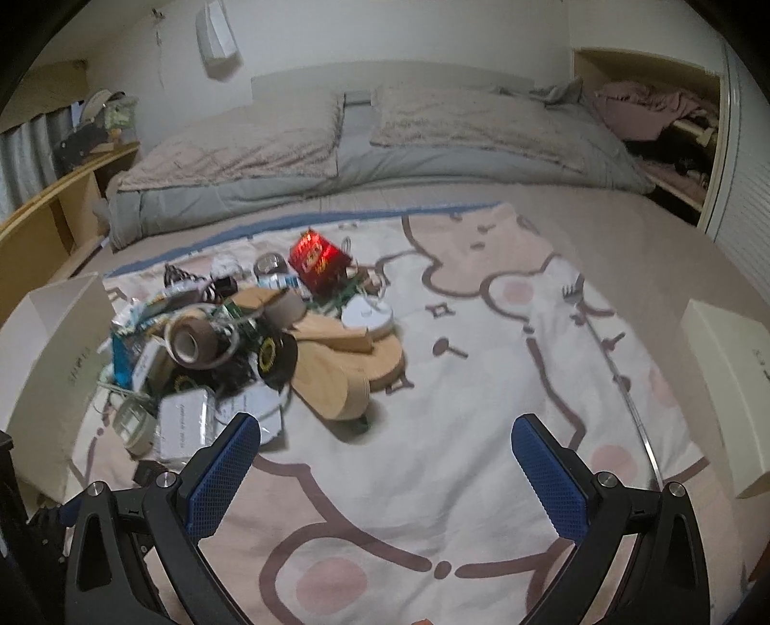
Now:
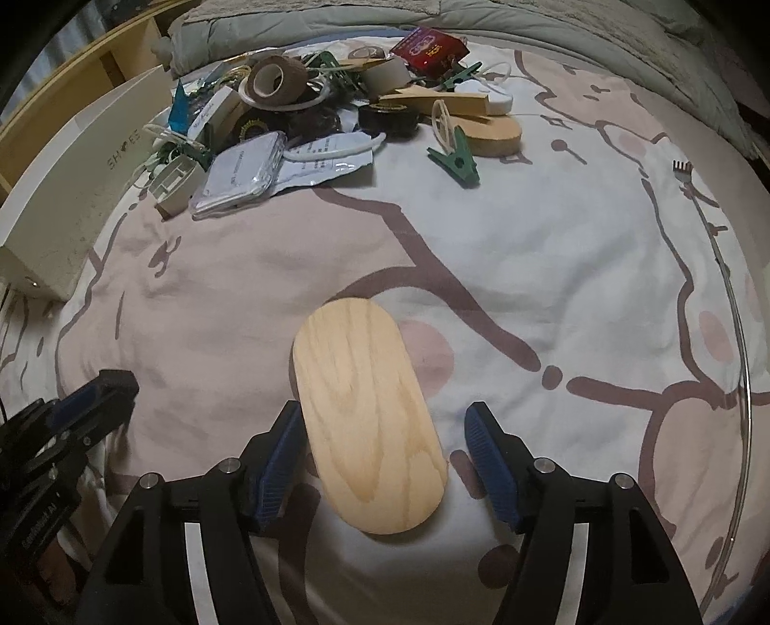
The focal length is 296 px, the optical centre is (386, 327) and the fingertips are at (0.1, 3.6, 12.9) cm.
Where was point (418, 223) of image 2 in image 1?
[322, 484]
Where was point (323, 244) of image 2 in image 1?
[261, 507]
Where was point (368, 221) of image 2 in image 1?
[288, 486]
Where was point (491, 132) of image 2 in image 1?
[374, 370]
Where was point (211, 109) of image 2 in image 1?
[147, 362]
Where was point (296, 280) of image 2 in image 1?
[250, 535]
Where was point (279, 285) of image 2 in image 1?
[241, 539]
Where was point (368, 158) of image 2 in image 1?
[278, 421]
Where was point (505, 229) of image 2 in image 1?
[389, 473]
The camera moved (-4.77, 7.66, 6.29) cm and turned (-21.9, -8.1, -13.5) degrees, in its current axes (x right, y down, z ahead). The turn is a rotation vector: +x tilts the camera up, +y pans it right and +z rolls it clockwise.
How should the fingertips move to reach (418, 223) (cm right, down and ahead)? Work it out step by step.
Match in image 1: (322, 484)
Lens distortion: too large to triangulate
Depth ~ 14.8 cm
Right of the camera ~ 1.7 cm
Down from the camera ~ -5.4 cm
Offset = (right, down, depth) - fingertips = (1.7, -5.4, 14.8) - (0.1, 3.6, 12.9) = (1.6, -9.0, 1.9) cm
Between the fingers? no
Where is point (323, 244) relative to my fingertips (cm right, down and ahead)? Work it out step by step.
Match in image 1: (261, 507)
Lens distortion: too large to triangulate
Depth ~ 14.7 cm
Right of the camera ~ -3.3 cm
Down from the camera ~ -4.3 cm
Offset = (right, down, depth) - fingertips = (-3.3, -4.3, 14.7) - (0.1, 3.6, 12.9) = (-3.4, -7.9, 1.8) cm
Between the fingers? no
